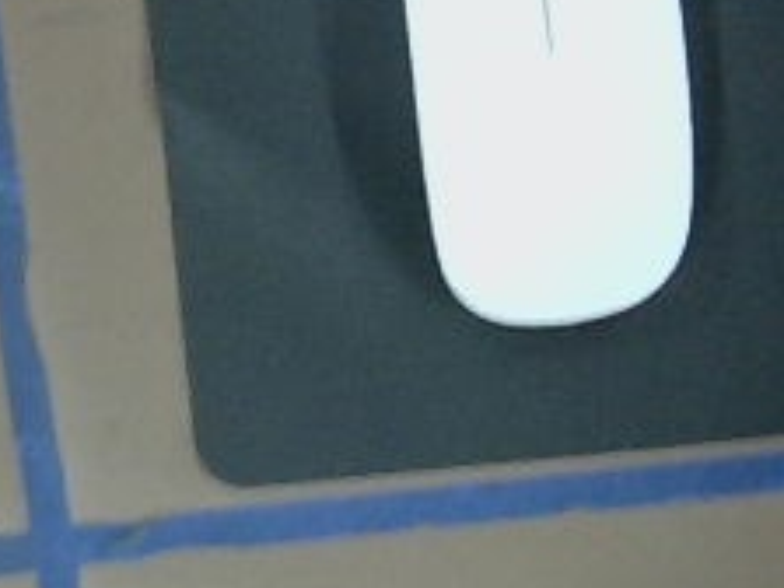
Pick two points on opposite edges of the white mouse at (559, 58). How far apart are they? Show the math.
Actual size ~ 5.7 cm
Endpoints: (415, 74), (683, 45)
Size in pixels = sqrt((683 - 415)**2 + (74 - 45)**2) = 270 px
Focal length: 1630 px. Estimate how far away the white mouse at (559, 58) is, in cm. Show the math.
Depth = focal length * actual size / size in pixels = 1630 * 5.7 / 270 = 34.4 cm
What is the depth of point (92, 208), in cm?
36.8
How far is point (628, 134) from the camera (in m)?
0.344
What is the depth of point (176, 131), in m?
0.366
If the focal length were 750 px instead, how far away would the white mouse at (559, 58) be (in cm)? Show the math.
Depth = focal length * actual size / size in pixels = 750 * 5.7 / 270 = 15.8 cm
